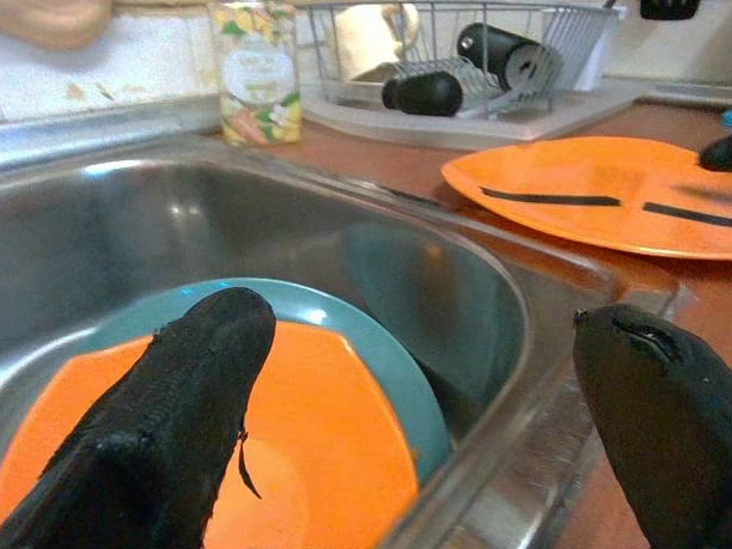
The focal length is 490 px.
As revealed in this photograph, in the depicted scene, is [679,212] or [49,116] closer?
[679,212]

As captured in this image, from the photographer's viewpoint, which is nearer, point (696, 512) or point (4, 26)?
point (696, 512)

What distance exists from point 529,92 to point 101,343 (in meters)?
0.52

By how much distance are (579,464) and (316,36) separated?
0.58m

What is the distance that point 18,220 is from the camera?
35.7 centimetres

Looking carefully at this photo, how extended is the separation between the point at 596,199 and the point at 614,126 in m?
0.28

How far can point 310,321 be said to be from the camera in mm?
352

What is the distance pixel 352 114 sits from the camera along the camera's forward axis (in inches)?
19.86

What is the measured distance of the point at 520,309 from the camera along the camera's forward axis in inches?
8.67

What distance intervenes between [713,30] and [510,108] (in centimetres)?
38.5

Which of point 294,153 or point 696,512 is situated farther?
point 294,153

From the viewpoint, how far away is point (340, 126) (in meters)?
0.50

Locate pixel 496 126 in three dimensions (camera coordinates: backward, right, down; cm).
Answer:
(-43.2, 11.8, -13.3)

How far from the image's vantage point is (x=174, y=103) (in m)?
0.50

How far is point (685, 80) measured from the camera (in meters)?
0.70

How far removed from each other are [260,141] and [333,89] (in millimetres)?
146

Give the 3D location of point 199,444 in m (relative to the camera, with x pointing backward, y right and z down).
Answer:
(-0.069, -0.024, 0.024)

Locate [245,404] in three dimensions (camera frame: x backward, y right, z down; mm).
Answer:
(-88, -22, 24)

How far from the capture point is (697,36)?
67.5 cm

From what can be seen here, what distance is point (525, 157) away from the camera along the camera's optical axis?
0.39 metres

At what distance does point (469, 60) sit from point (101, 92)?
1.490 feet

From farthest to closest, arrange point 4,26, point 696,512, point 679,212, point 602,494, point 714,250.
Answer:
1. point 4,26
2. point 679,212
3. point 714,250
4. point 602,494
5. point 696,512

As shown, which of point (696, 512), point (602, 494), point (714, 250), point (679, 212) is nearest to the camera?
point (696, 512)
